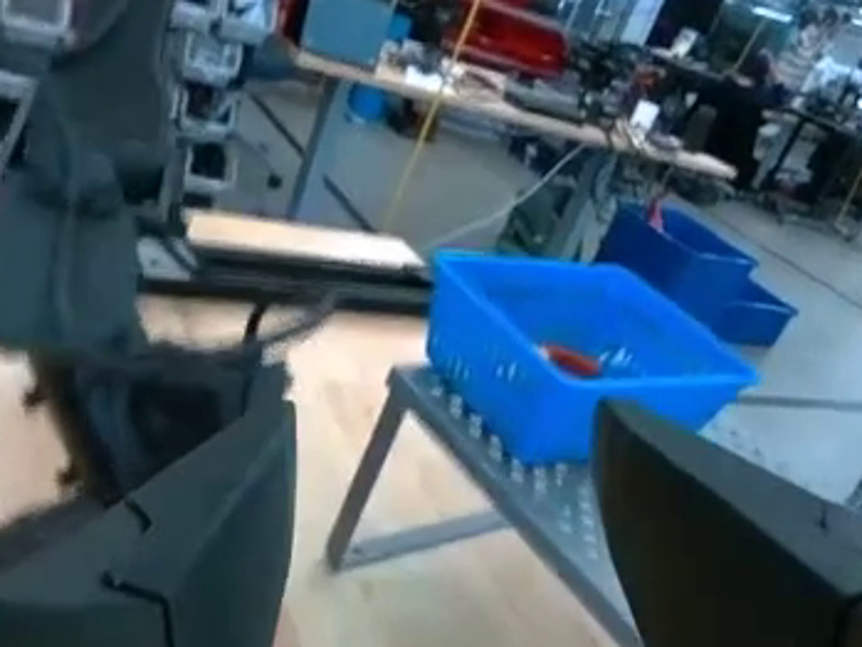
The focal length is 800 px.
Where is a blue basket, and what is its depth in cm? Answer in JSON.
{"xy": [638, 342], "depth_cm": 48.1}
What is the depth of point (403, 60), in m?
2.491
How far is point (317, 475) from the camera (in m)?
0.538
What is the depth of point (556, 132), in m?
2.561
